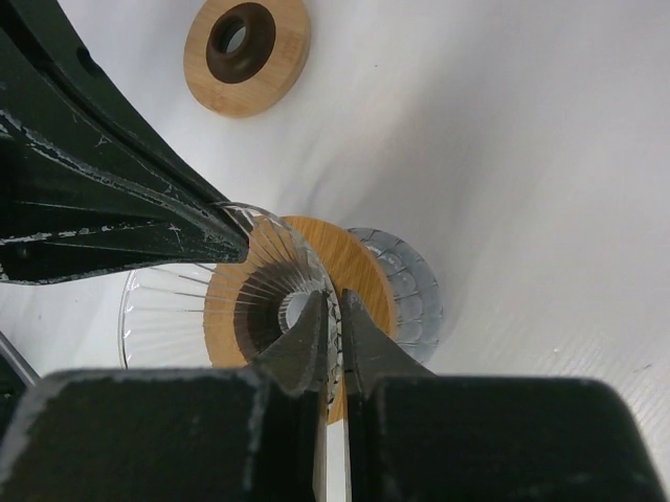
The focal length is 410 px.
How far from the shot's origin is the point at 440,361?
255 mm

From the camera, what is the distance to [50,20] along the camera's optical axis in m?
0.112

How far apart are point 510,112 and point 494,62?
1.36 inches

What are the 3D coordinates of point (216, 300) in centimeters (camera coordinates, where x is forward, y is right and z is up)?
(18.3, -5.5, -2.1)

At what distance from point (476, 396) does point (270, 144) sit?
0.304 metres

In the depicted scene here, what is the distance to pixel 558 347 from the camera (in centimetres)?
23.0

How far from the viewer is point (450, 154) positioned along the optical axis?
0.853 ft

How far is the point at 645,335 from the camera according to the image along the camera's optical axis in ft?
0.703

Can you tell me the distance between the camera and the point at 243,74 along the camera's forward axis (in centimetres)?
31.8

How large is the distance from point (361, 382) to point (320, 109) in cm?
26.3

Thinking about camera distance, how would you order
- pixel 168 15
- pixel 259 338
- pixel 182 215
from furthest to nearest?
pixel 168 15 → pixel 259 338 → pixel 182 215

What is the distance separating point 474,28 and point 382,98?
71mm

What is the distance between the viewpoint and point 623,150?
0.731 ft

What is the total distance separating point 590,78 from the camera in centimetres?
23.1

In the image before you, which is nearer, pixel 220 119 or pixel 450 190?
pixel 450 190

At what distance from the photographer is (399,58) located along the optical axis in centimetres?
27.8

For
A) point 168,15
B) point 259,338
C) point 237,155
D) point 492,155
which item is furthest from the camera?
point 168,15

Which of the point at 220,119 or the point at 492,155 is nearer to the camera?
the point at 492,155

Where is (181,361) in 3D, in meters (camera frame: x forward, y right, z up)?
(0.177, -0.069, -0.047)

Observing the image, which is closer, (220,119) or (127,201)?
(127,201)

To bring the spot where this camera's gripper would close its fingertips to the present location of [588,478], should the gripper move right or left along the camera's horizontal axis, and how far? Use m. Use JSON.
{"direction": "right", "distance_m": 0.019}

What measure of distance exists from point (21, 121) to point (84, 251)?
54 millimetres

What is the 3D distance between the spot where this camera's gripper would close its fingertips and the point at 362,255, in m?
0.040

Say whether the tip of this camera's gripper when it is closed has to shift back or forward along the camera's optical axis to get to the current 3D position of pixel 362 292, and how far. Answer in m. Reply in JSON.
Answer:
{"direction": "forward", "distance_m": 0.032}

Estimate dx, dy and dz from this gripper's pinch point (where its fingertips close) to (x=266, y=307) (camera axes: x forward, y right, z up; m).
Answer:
(0.044, -0.033, -0.009)

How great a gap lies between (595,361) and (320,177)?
0.205 meters

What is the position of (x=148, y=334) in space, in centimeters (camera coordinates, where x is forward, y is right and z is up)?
(17.1, -8.1, -3.4)
